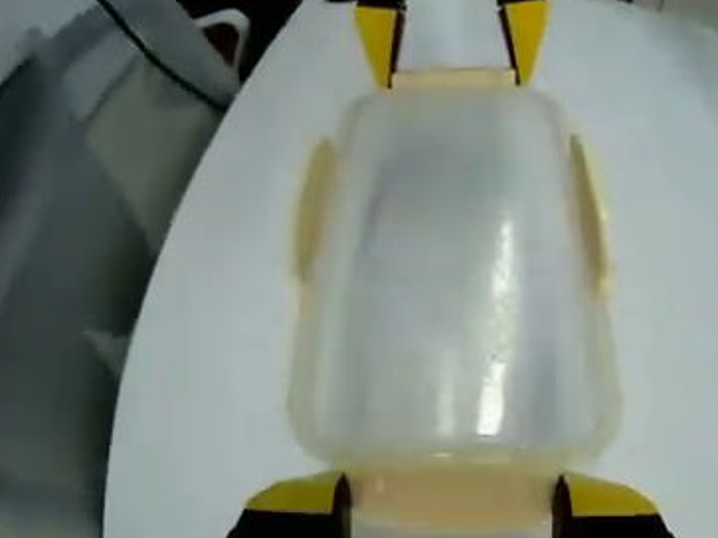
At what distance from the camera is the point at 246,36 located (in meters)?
0.717

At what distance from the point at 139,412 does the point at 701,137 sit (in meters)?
0.513

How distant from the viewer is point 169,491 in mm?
210

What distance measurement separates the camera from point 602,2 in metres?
0.434

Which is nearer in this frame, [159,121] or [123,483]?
[123,483]

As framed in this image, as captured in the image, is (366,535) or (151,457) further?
(151,457)

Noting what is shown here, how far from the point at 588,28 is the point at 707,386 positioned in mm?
428

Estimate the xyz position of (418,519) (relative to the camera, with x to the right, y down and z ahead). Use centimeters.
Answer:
(1.5, 7.6, 11.0)

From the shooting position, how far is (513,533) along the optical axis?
0.557ft

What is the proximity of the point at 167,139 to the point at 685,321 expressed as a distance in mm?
453

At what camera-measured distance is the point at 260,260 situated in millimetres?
279

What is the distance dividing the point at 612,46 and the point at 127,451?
0.590 metres

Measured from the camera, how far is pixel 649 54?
35.7cm

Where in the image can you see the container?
[455,287]

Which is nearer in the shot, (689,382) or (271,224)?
(689,382)

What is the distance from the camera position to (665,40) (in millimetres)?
377

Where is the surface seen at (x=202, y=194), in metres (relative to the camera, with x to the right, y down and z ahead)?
(-0.129, -0.060, 0.322)

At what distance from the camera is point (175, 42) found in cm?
34.0
